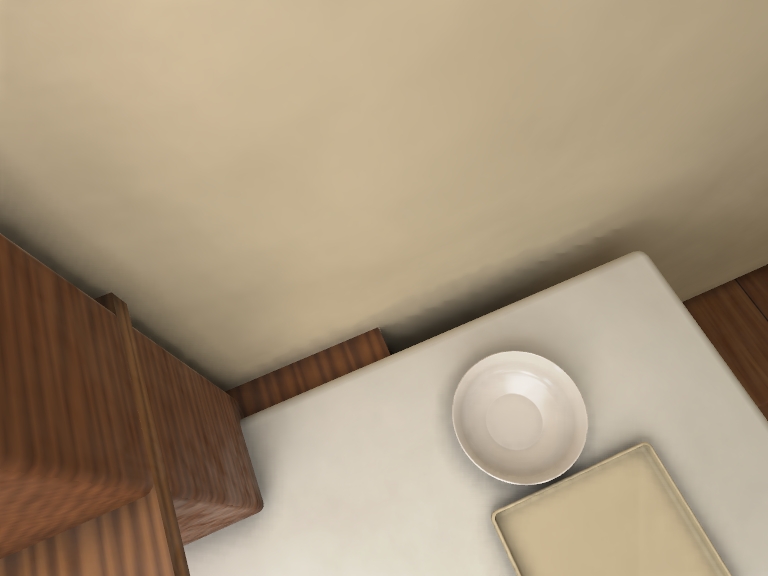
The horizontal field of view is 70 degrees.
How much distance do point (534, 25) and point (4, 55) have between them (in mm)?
381

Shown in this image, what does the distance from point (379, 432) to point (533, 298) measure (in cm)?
31.9

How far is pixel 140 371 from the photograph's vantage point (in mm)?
530

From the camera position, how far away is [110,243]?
0.480 metres

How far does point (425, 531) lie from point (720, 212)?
2.905ft

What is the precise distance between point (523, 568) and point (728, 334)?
4.675ft

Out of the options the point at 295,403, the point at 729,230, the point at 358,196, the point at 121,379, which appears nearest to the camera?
the point at 121,379

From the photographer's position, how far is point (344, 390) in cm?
82.9

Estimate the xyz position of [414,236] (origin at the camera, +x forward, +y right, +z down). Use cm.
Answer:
(69.1, 3.8, -6.5)

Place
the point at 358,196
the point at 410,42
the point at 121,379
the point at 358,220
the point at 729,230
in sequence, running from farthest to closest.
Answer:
the point at 729,230, the point at 358,220, the point at 358,196, the point at 121,379, the point at 410,42

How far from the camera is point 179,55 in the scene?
354 millimetres

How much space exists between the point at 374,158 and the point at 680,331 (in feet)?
1.901

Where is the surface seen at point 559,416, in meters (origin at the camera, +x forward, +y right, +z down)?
(0.775, 0.247, 0.181)

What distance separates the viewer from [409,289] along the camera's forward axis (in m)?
0.828

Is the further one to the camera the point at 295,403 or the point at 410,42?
the point at 295,403

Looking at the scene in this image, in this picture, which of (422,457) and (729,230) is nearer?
(422,457)

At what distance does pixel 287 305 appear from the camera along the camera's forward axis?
2.341 ft

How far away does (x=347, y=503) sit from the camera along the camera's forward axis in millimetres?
763

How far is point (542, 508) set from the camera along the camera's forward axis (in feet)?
2.424

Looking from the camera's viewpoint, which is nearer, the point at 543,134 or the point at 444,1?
the point at 444,1

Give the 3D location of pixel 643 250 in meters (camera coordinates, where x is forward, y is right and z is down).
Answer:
(1.140, 0.538, -0.078)

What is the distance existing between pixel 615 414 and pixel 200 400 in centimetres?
56.9

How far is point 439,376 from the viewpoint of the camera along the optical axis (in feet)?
2.714
